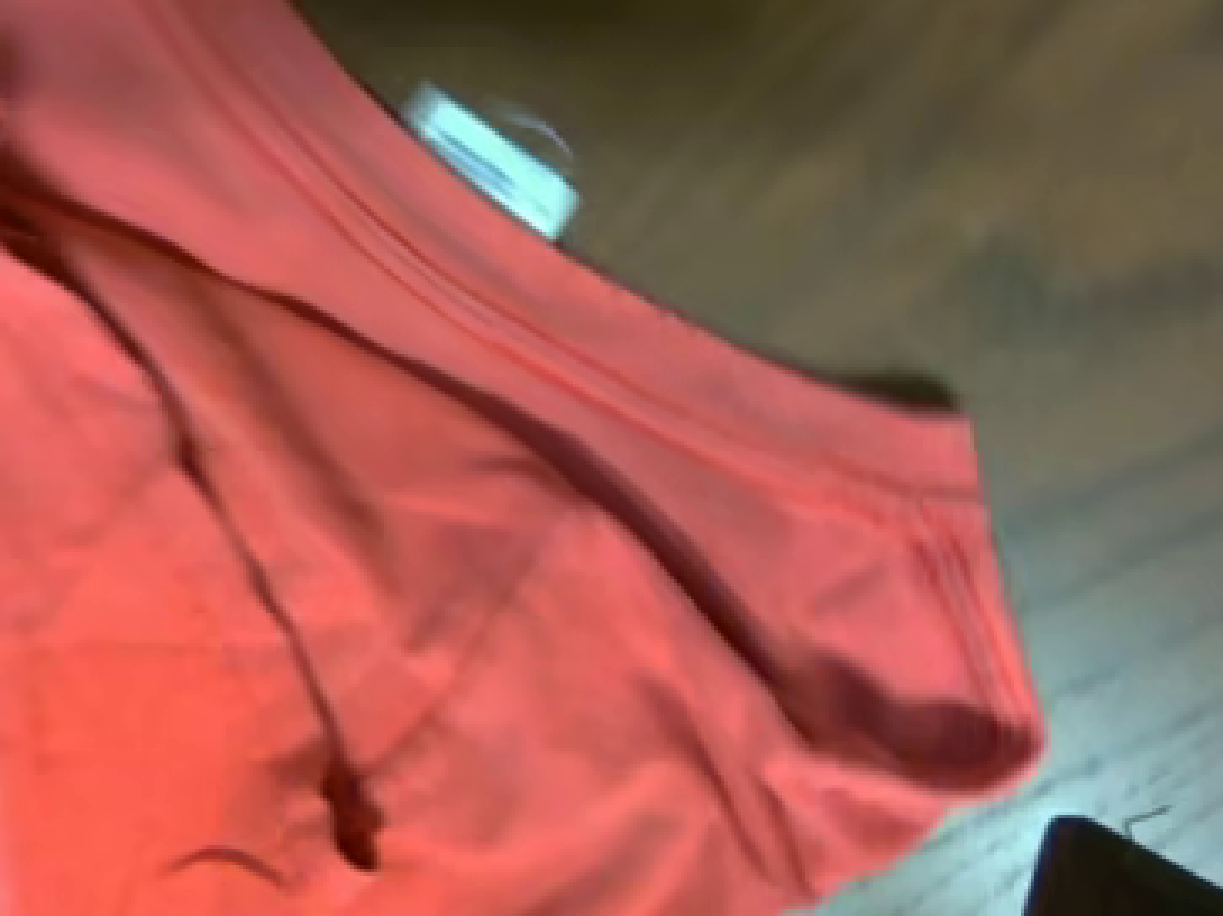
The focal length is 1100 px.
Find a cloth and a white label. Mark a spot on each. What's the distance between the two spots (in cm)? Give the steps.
Cloth: pixel (399, 631), depth ≈ 23.0 cm
White label: pixel (503, 170), depth ≈ 20.3 cm
Difference across the image ≈ 9.1 cm
Depth difference = 23.0 - 20.3 = 2.7 cm
Distance = sqrt(difference across the image^2 + depth difference^2) = sqrt(9.1^2 + 2.7^2) = 9.5 cm
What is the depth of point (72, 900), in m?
0.263
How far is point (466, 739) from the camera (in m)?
0.232
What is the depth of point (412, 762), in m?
0.236
